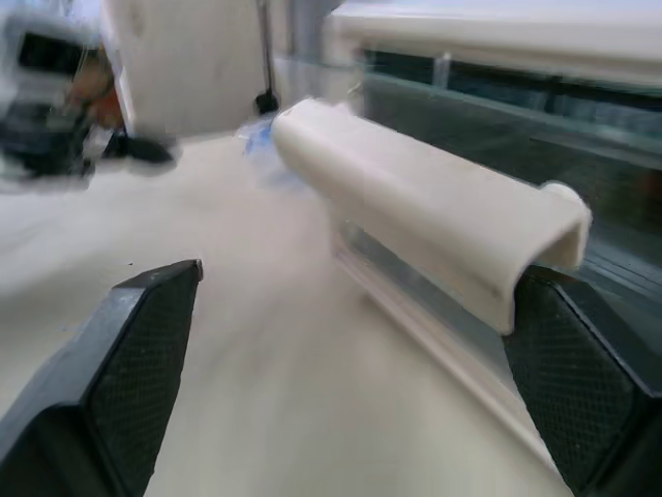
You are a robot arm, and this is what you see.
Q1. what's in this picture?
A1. Two dark gripper fingers reach over a pale surface, with the right one by a white handle-like piece on a clear panel and a blurry dark object at the far left.

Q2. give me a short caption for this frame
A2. Gripper at a white handle

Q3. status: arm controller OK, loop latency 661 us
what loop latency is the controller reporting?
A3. 661 us

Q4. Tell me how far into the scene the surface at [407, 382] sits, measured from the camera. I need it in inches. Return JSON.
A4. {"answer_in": 9.9}

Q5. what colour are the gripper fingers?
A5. Black

